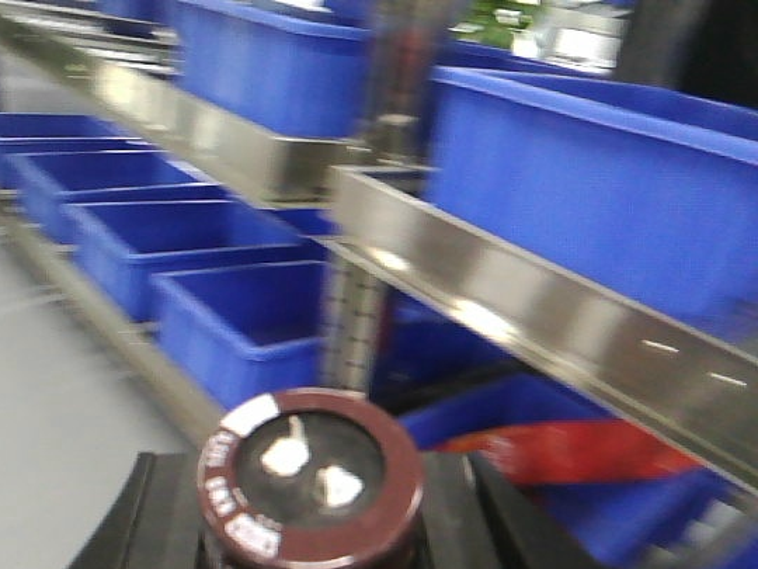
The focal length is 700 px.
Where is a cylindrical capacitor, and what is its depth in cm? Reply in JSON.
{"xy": [310, 474], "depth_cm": 9.9}
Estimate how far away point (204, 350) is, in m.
1.417
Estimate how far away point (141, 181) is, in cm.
223.7
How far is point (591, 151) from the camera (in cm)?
64.8
